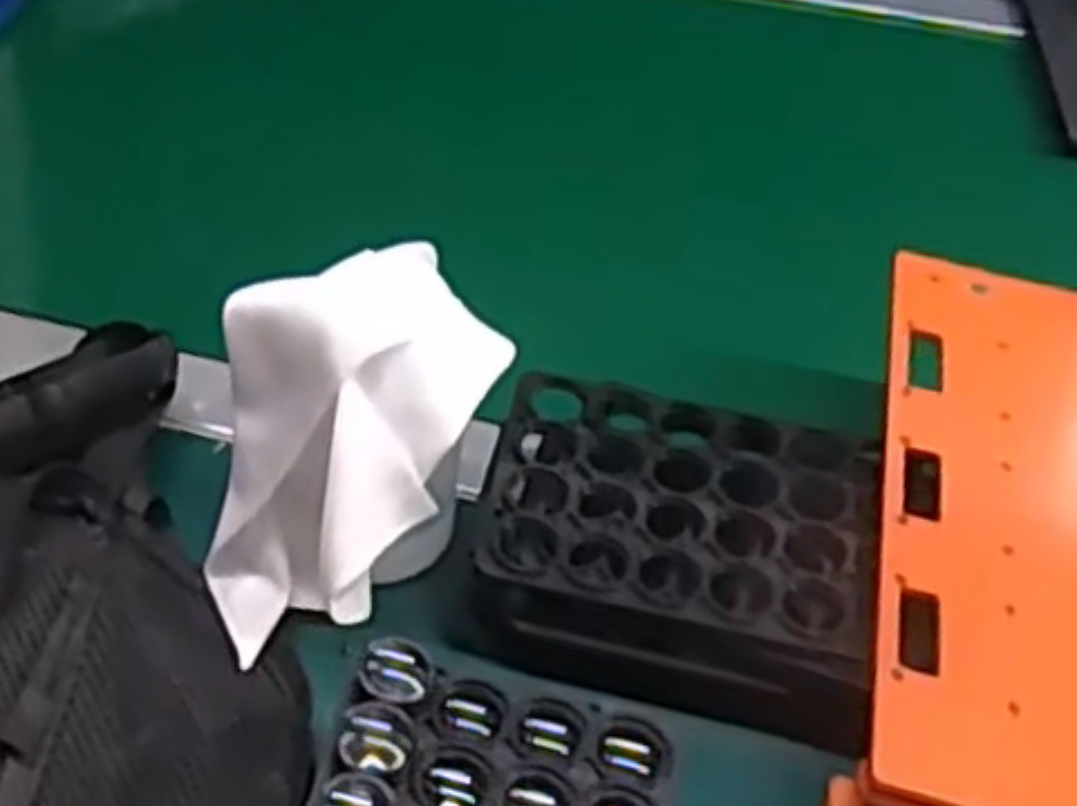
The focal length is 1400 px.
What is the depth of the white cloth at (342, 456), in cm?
48.0
